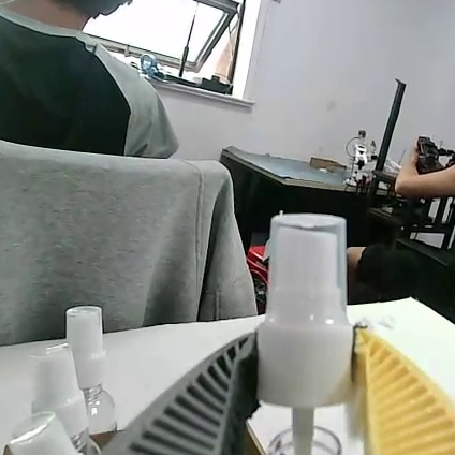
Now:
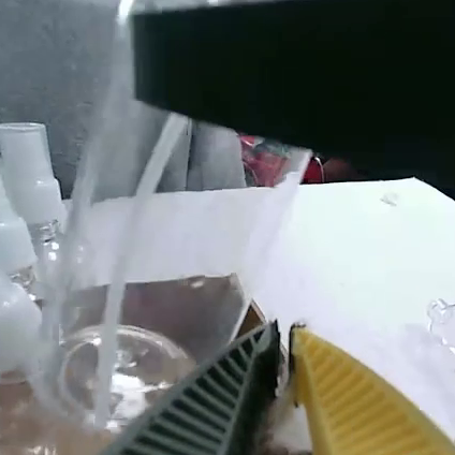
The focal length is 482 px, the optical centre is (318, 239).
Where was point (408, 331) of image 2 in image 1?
out of view
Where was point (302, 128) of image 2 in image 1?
moved
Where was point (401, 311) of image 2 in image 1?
hidden
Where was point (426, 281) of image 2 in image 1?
hidden
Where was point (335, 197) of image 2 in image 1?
hidden
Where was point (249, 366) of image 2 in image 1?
on the gripper
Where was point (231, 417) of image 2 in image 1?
on the gripper
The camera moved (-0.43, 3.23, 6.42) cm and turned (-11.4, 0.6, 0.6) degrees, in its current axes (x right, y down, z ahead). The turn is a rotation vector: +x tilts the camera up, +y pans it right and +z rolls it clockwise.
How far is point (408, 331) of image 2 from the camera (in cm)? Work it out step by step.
In image 1: out of view, so can't triangulate
Depth ≈ 42.9 cm
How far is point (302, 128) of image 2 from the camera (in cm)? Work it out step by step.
In image 1: it moved, so can't triangulate
Depth ≈ 7.8 cm
